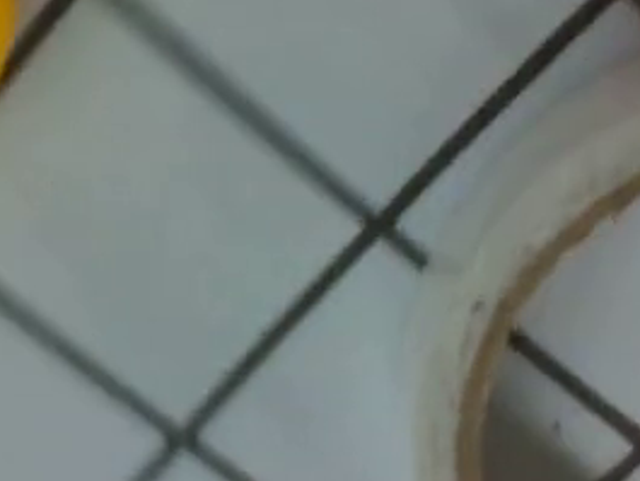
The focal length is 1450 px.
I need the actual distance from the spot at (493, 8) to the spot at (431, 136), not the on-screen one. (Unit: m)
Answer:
around 0.018m
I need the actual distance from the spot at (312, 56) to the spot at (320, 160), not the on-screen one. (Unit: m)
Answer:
around 0.015m
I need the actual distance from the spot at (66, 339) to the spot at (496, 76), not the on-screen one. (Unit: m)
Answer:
around 0.068m
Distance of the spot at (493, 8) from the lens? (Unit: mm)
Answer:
around 179mm
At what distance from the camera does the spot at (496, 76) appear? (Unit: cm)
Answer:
around 18.3cm
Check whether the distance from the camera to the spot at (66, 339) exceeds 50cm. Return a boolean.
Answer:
false
